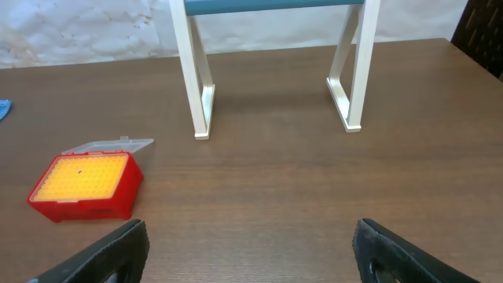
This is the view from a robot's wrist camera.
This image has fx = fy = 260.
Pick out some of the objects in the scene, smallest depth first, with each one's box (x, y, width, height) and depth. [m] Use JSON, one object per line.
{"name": "red pipette tip box", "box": [27, 138, 126, 84], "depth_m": 0.363}
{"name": "white stand", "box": [327, 0, 53, 133], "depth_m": 0.369}
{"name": "white stand", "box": [170, 0, 45, 140], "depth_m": 0.535}

